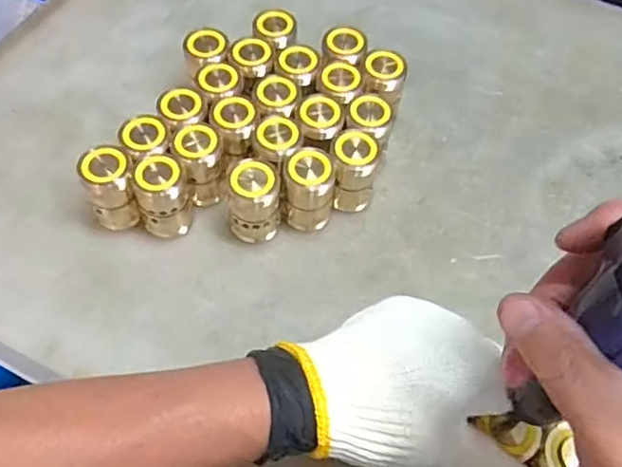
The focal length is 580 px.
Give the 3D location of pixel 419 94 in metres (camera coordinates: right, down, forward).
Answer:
(0.102, -0.131, 0.553)

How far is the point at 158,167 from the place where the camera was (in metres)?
0.42

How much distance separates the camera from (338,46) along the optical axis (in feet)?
1.62

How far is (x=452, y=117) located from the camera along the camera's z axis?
0.54 metres

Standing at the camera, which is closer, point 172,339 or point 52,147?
point 172,339

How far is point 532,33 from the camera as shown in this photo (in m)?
0.60

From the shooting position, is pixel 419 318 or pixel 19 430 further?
pixel 419 318

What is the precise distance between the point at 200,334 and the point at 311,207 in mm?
126

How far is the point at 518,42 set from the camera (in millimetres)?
594

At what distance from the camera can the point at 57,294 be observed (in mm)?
438

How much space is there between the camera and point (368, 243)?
466 millimetres

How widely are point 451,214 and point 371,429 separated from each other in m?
0.24

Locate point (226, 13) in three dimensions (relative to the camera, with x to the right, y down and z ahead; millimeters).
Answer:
(-87, -225, 600)

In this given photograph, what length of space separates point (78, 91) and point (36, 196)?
0.398 feet

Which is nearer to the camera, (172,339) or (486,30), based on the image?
(172,339)

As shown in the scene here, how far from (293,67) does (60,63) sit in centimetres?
23.9

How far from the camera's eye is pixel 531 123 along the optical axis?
1.807 feet

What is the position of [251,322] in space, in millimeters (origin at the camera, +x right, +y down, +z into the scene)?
(-44, 66, 432)

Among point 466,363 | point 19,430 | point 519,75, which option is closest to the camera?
point 19,430

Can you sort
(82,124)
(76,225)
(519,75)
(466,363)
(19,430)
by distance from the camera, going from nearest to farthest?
(19,430) → (466,363) → (76,225) → (82,124) → (519,75)

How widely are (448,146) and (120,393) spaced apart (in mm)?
361

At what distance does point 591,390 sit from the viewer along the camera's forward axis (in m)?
0.20

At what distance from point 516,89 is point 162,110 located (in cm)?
33.9
